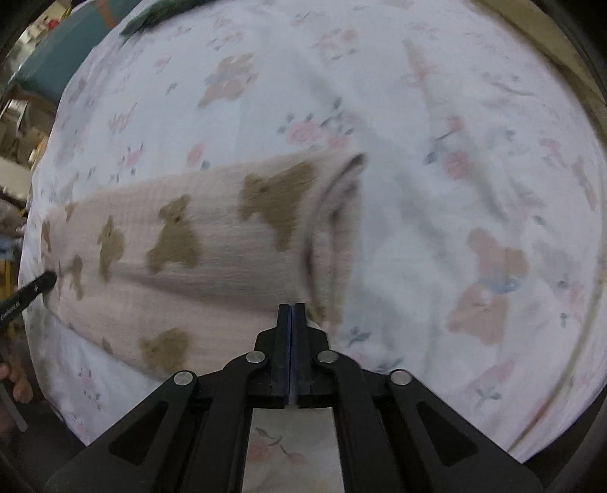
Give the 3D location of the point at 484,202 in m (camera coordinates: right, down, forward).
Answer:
(0.122, -0.032, 0.111)

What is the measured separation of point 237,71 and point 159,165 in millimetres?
113

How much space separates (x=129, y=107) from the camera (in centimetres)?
18.9

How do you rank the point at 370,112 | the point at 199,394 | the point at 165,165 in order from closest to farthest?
the point at 199,394 → the point at 370,112 → the point at 165,165

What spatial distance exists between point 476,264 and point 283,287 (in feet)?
0.385

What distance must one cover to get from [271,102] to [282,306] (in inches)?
5.76

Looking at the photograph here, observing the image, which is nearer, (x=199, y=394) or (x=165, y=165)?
(x=199, y=394)

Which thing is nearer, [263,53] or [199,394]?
[199,394]

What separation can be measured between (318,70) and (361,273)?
162mm

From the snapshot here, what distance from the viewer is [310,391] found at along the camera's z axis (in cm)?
6.6

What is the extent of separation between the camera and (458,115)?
4.60 inches

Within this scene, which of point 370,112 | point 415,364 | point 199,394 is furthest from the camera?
point 370,112

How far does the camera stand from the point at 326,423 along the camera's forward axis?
0.392 ft

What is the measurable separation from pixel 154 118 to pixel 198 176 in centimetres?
11.9

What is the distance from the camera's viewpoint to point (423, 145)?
0.408 ft

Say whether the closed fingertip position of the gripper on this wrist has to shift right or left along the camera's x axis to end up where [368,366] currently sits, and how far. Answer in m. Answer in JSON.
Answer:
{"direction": "right", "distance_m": 0.041}

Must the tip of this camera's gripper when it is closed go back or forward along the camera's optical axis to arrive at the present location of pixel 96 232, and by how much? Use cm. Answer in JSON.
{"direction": "forward", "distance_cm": 2.4}

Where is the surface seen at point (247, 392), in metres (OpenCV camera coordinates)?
(-0.015, 0.044, 0.063)

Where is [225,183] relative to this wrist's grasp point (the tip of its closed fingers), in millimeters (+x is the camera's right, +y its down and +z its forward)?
(-43, -78, 3)

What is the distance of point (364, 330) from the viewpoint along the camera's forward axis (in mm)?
121

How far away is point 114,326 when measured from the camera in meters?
0.139

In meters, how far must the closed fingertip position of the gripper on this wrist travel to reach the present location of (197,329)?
0.062

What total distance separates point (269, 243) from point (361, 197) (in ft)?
0.194

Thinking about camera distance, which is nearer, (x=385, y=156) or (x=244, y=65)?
(x=385, y=156)

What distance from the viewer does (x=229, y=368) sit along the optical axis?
0.070 meters

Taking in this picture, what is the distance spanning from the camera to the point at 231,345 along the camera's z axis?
0.407 feet

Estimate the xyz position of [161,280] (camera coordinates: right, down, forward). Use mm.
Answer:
(-87, 18, 134)
